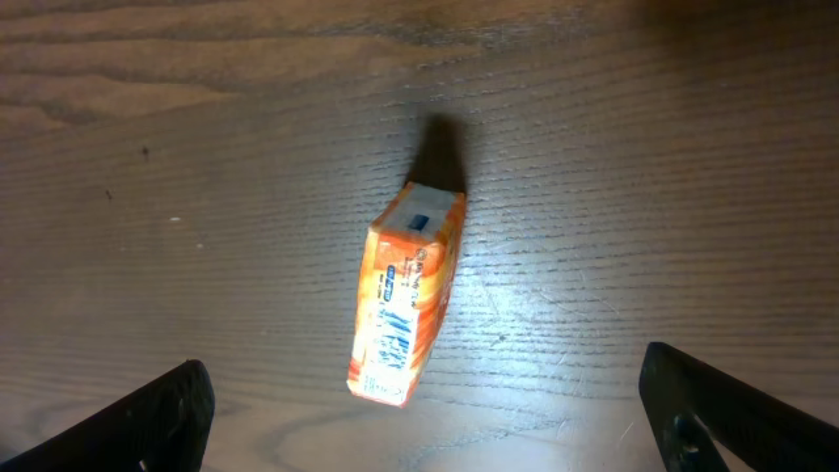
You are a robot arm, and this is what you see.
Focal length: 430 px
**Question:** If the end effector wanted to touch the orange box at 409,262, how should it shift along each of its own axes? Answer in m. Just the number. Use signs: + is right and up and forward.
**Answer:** -0.002, 0.006, 0.048

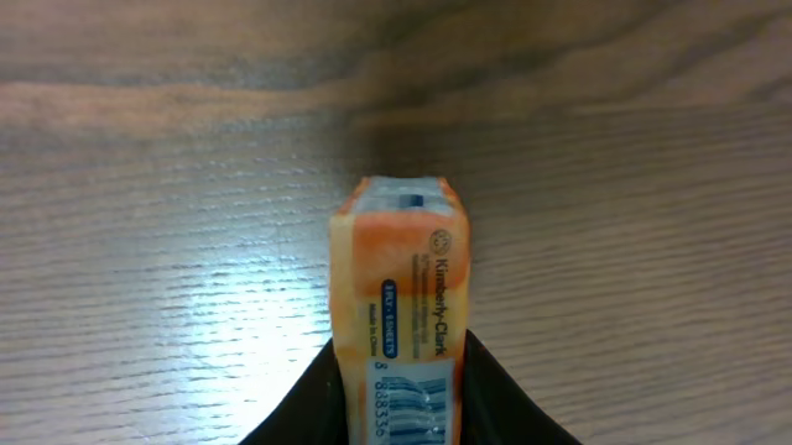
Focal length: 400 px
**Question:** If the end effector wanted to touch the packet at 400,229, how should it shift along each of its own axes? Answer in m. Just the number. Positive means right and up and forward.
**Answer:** 0.002, 0.042, -0.011

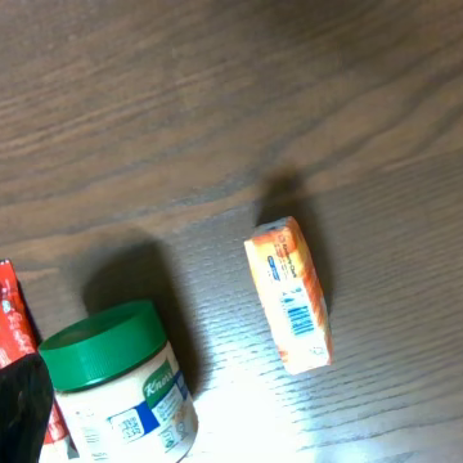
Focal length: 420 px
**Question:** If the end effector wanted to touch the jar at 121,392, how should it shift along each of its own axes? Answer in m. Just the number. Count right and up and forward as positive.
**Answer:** -0.065, -0.090, 0.084

